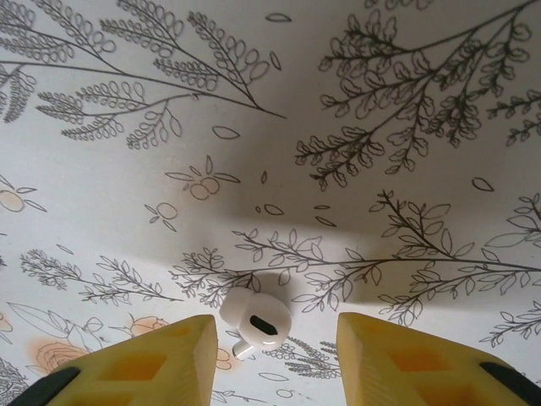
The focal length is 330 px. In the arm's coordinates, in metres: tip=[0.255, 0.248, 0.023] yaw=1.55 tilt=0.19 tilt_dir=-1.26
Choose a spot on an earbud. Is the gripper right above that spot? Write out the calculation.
Earbud: at (262, 319)
Where the gripper would land: (278, 323)
Gap right in the image ≈ -0.004 m
Gap up in the image ≈ 0.001 m
Image right, in the arm's axes = (cos(yaw), sin(yaw)) = (cos(1.55), sin(1.55)) = (0.021, 1.000)
Image up, in the arm's axes = (-sin(yaw), cos(yaw)) = (-1.000, 0.021)
Move = gap right × image right + gap up × image up = -0.004 × (0.021, 1.000) + 0.001 × (-1.000, 0.021) = (-0.001, -0.004) m
New position = tip + move = (0.255, 0.248) + (-0.001, -0.004) = (0.254, 0.244) m
Length of the move = √((-0.001)² + (-0.004)²) = 0.004 m
Lined up (within 0.02 m)? 0.004 < 0.02, so yes
